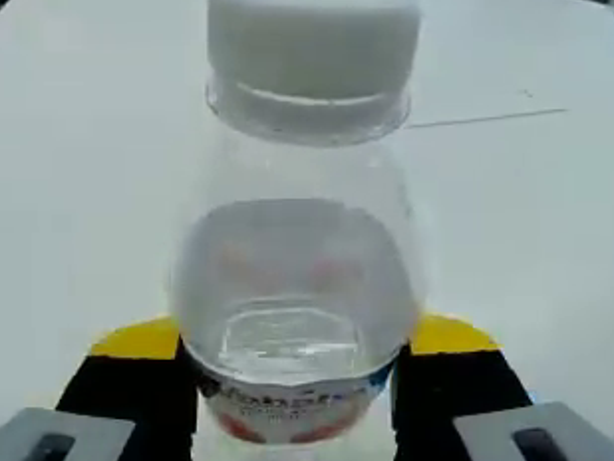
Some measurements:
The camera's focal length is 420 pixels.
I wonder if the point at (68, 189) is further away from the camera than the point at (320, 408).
yes
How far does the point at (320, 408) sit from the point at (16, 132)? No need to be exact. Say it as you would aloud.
thirty-five centimetres
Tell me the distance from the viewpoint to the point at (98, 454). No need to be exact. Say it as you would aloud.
six centimetres
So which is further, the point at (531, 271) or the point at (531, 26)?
the point at (531, 26)
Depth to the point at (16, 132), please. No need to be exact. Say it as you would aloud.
thirty centimetres
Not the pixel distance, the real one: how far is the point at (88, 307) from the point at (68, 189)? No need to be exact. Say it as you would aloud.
ten centimetres
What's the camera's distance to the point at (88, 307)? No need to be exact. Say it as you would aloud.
twenty-two centimetres
